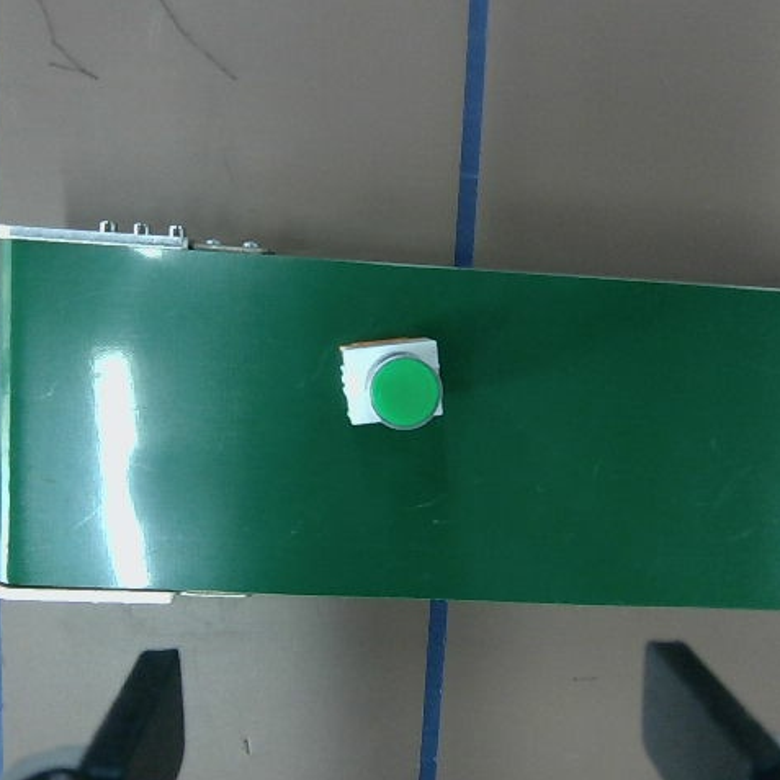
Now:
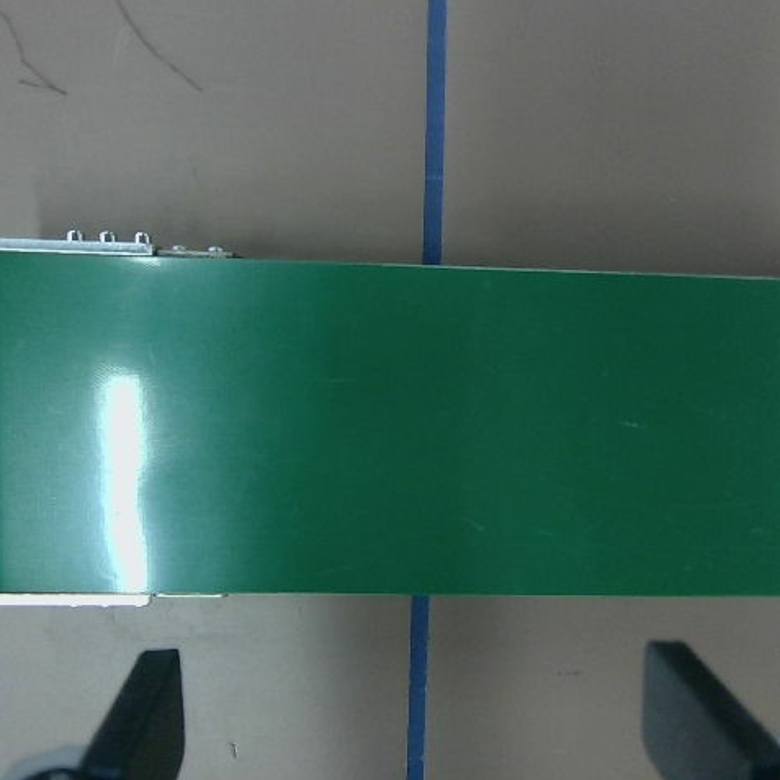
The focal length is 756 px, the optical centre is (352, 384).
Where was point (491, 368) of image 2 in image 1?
[524, 374]
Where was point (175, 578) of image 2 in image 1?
[191, 576]
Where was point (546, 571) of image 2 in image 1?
[572, 580]
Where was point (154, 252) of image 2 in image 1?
[189, 246]
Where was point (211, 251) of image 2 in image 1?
[246, 246]
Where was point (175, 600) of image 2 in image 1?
[195, 599]
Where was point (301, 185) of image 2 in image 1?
[333, 180]
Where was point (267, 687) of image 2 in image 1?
[282, 685]
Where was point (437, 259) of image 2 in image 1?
[468, 260]
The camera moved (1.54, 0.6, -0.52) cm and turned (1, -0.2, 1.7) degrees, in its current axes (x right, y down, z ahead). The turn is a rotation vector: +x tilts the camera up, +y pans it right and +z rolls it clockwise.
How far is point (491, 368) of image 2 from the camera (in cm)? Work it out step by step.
Same point in image 1: (524, 374)
Lens distortion: small
With the camera's turn undone = (524, 374) rotated by (-1, 0.2, -1.7) degrees = (527, 382)
Parallax in x = 527 - 491 = 36 px
Pixels from centre = 527 - 352 = 175 px
Depth = (focal length * move right - pixels from centre * move ahead) / parallax = (756 * 1.54 - 175 * (-0.52)) / 36 = (1164.24 - (-91)) / 36 = 1255.24 / 36 = 34.9 cm
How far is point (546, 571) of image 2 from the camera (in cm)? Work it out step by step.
Same point in image 1: (572, 580)
Lens distortion: small
With the camera's turn undone = (572, 580) rotated by (-1, 0.2, -1.7) degrees = (582, 588)
Parallax in x = 582 - 546 = 36 px
Pixels from centre = 582 - 352 = 230 px
Depth = (focal length * move right - pixels from centre * move ahead) / parallax = (756 * 1.54 - 230 * (-0.52)) / 36 = (1164.24 - (-119.6)) / 36 = 1283.84 / 36 = 35.7 cm
